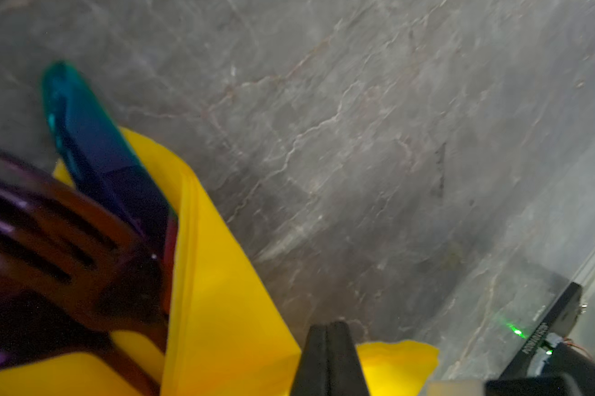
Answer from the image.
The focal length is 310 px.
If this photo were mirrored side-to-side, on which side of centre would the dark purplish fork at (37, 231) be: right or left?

right

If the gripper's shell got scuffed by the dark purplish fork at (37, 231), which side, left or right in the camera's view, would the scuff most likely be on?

left

